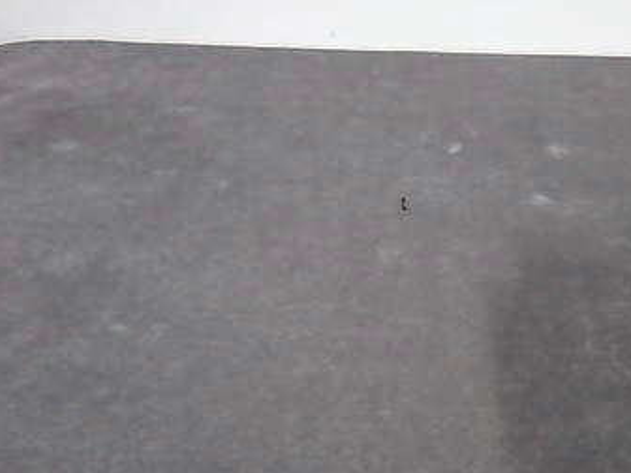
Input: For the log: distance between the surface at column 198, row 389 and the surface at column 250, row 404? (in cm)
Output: 2
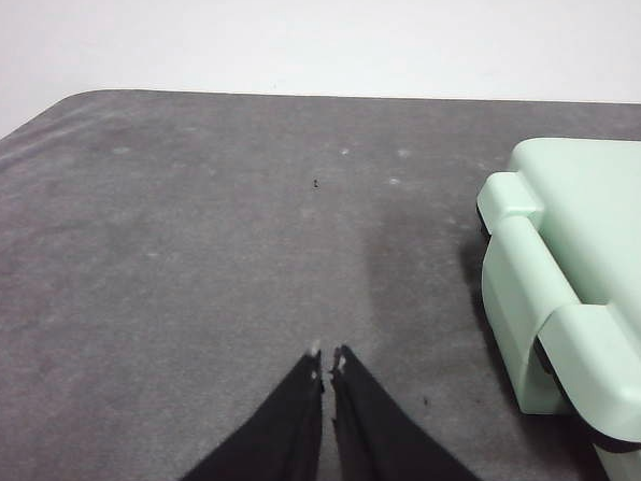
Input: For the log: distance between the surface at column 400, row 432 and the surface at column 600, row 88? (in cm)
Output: 74
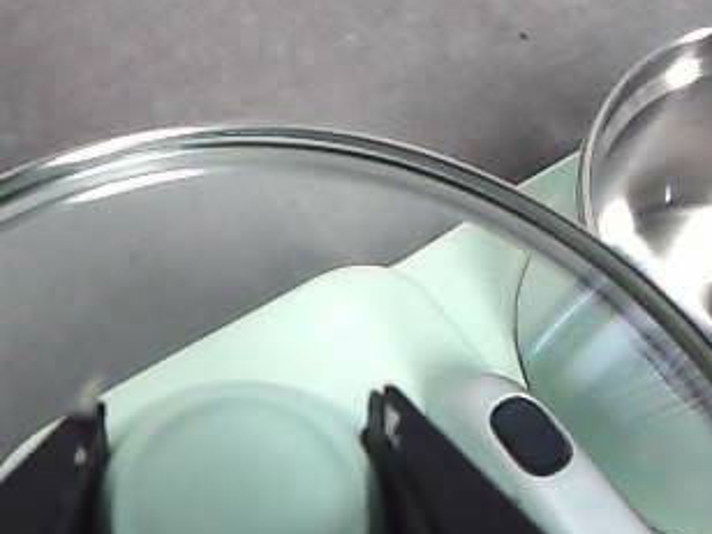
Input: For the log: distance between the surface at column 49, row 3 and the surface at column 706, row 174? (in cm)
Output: 31
